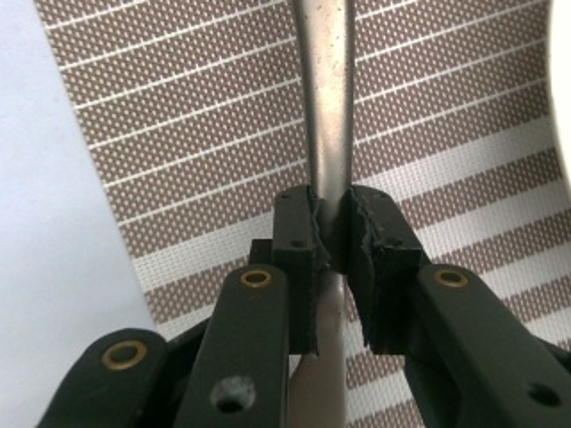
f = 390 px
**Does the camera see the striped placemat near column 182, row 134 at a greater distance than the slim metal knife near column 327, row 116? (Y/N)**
Y

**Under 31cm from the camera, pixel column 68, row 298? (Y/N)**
Y

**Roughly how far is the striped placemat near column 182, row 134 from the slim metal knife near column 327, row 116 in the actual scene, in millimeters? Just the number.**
54

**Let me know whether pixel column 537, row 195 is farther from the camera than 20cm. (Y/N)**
N

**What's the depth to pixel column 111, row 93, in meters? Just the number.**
0.123

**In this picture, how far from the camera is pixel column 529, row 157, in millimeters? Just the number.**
132

